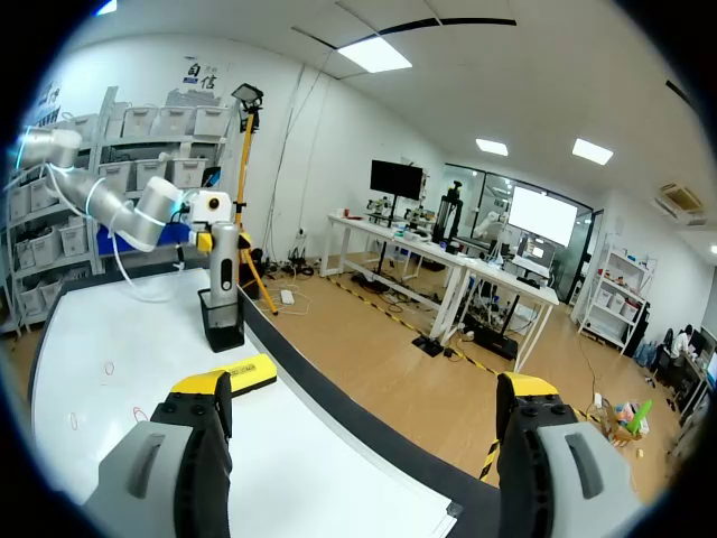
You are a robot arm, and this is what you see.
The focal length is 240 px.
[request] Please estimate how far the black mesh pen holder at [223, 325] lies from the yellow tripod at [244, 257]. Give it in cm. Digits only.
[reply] 180.9
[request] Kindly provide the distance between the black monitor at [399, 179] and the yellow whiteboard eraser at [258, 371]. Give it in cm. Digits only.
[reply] 241.2
